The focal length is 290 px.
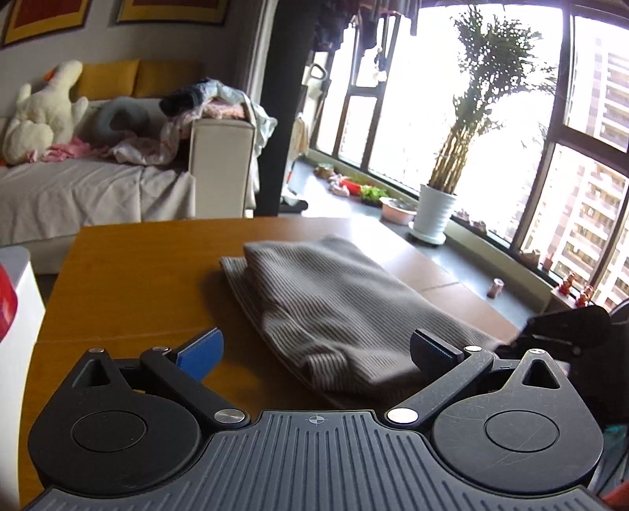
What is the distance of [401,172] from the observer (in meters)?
2.78

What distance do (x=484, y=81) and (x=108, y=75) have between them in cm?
240.2

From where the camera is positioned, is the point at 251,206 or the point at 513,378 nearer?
the point at 513,378

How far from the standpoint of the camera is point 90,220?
823 mm

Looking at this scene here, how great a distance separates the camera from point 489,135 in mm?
1775

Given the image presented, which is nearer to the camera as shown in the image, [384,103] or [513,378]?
[513,378]

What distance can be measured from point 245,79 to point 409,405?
59.23 inches

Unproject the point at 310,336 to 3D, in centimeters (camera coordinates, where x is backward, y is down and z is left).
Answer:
(-23.5, 6.2, 0.5)

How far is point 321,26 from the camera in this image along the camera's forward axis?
2.06 metres

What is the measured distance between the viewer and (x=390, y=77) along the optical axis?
2.65 metres

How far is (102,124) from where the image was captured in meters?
1.04

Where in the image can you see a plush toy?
(43, 114)

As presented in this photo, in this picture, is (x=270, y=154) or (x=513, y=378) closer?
(x=513, y=378)

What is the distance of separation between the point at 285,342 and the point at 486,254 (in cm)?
212.1

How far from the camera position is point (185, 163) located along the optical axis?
39.08 inches

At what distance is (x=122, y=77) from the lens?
1.12 metres

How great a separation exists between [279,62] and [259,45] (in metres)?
0.19

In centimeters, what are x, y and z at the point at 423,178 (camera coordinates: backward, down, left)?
(-255.0, -76.8, -99.3)
